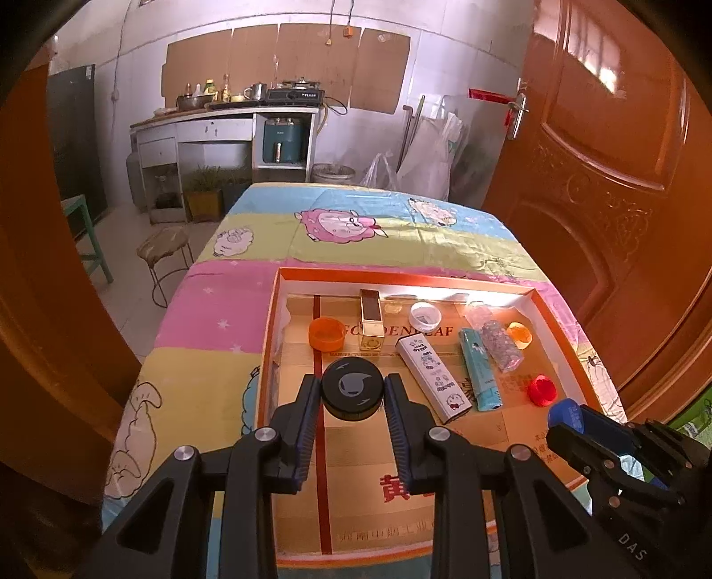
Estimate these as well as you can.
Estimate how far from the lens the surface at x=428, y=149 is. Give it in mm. 1190 millimetres.
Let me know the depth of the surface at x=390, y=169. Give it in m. 1.135 metres.
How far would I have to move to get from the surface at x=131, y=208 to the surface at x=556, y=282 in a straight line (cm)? 277.5 centimetres.
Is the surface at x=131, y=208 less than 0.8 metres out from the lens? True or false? False.
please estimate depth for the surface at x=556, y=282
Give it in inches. 23.8 inches.
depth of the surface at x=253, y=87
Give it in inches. 50.4 inches.
